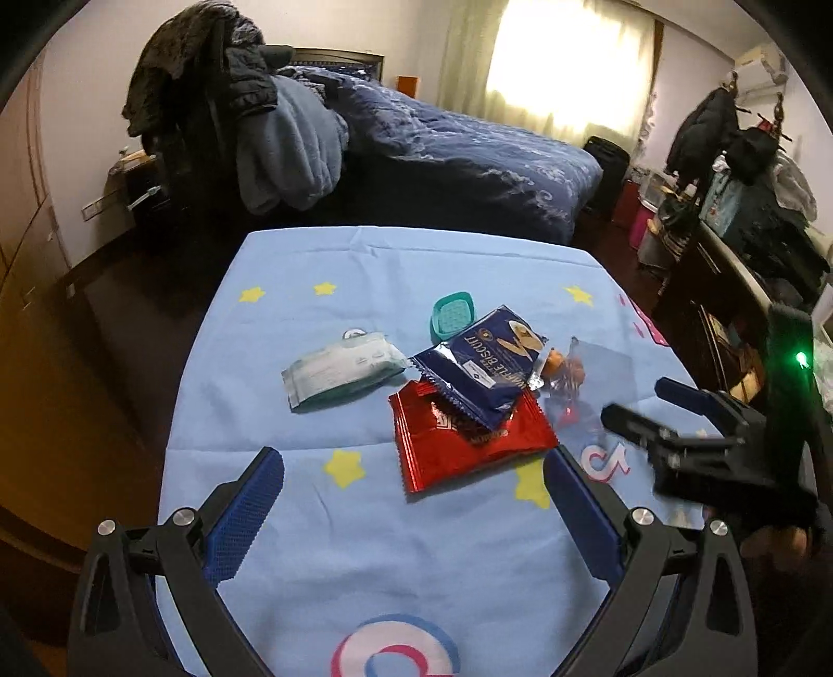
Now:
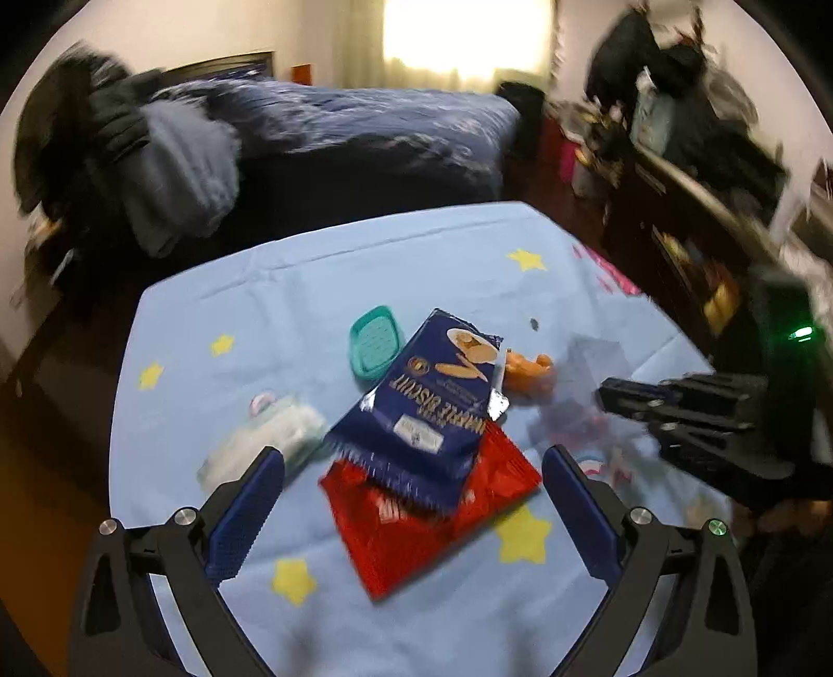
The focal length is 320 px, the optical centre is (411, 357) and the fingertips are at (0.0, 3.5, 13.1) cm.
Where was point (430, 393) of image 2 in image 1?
[491, 354]
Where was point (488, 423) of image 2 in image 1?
[526, 390]
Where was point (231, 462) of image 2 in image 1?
[323, 365]
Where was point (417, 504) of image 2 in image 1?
[468, 421]
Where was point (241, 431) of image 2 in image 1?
[334, 346]
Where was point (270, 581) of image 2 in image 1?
[324, 464]
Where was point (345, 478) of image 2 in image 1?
[418, 391]
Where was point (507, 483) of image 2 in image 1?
[532, 437]
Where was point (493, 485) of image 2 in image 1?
[522, 434]
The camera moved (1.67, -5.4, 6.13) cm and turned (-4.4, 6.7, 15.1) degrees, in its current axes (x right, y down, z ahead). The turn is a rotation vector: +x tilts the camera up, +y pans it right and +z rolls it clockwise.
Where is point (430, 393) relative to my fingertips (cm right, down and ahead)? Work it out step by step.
Same point in image 1: (491, 354)
Lens distortion: small
Without the rotation = (491, 354) rotated by (4.4, -6.7, -15.1) degrees = (446, 314)
Disparity in y = 314 - 393 = -79 px
Pixels from centre = 314 - 357 = -43 px
Depth = (focal length * move down - pixels from centre * move ahead) / disparity = (320 * (-5.4) - (-43) * 6.13) / (-79) = (-1728 - (-263.59)) / (-79) = -1464.41 / (-79) = 18.5 cm
Right of the camera = (x - centre x) * depth / focal length = (430 - 411) * 18.5 / 320 = 1.1 cm
Down from the camera = (y - centre y) * depth / focal length = (393 - 357) * 18.5 / 320 = 2.1 cm
Offset = (right, down, depth) - fingertips = (1.1, 2.1, 18.5) - (0.0, 3.5, 13.1) = (1.1, -1.4, 5.4) cm
Between the fingers? no
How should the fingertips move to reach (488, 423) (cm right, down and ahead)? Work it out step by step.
Same point in image 1: (526, 390)
Lens distortion: small
Without the rotation = (526, 390) rotated by (4.4, -6.7, -15.1) degrees = (487, 340)
Disparity in y = 340 - 423 = -83 px
Pixels from centre = 340 - 357 = -17 px
Depth = (focal length * move down - pixels from centre * move ahead) / disparity = (320 * (-5.4) - (-17) * 6.13) / (-83) = (-1728 - (-104.21)) / (-83) = -1623.79 / (-83) = 19.6 cm
Right of the camera: about 4.9 cm
Down from the camera: about 4.2 cm
Offset = (right, down, depth) - fingertips = (4.9, 4.2, 19.6) - (0.0, 3.5, 13.1) = (4.9, 0.7, 6.5) cm
Between the fingers? no
